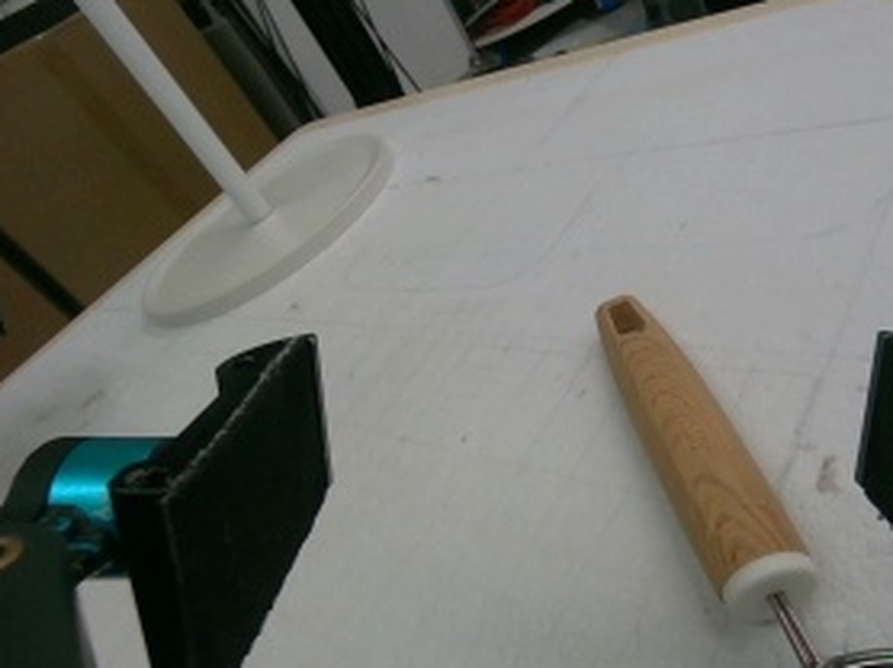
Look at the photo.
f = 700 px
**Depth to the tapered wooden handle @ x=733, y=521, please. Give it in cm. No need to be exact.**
15 centimetres.

